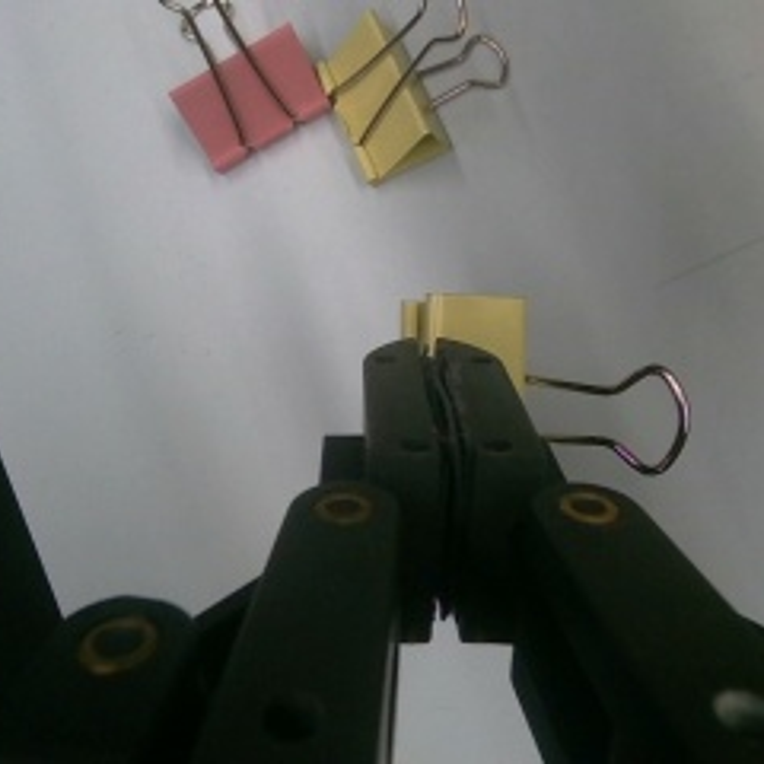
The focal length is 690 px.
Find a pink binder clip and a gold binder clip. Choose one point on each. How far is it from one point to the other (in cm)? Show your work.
Pink binder clip: at (256, 93), depth ≈ 20.6 cm
Gold binder clip: at (370, 71), depth ≈ 20.1 cm
Difference across the image ≈ 3.5 cm
Depth difference = 20.6 − 20.1 = 0.5 cm
Total distance = √(difference across the image² + depth difference²) = √(3.5² + 0.5²) = 3.5 cm
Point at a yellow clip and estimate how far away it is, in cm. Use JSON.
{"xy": [479, 319], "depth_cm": 14.0}
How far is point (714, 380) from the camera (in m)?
0.204
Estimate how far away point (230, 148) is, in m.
0.212
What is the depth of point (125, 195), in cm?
22.4
